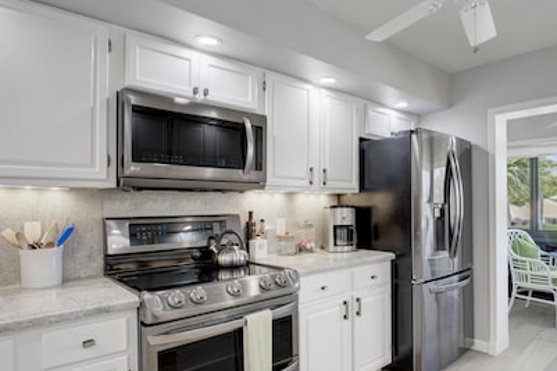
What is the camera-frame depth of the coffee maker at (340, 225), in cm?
309.6
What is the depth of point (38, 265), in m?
1.81
